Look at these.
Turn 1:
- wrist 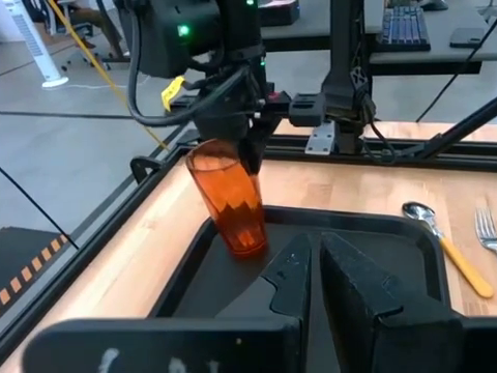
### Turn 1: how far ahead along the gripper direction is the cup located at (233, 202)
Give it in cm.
30.0 cm

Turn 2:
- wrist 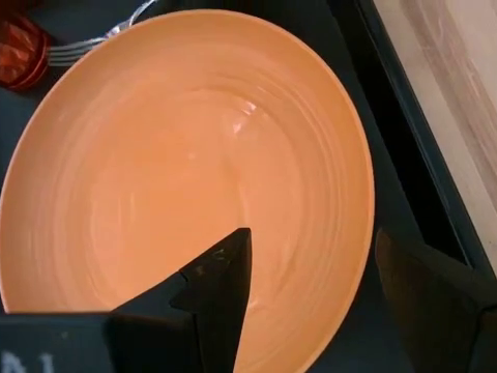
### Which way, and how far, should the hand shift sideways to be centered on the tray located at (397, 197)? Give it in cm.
right: 5.3 cm

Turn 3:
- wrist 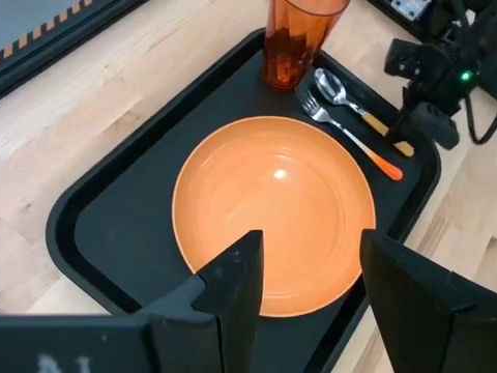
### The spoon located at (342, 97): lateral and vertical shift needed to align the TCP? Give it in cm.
right: 7.5 cm, up: 1.3 cm

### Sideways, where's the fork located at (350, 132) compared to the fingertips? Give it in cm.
right: 8.6 cm

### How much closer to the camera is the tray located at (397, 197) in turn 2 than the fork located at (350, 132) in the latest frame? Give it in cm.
31.2 cm

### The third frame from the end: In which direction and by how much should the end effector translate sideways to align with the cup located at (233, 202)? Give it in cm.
left: 7.7 cm

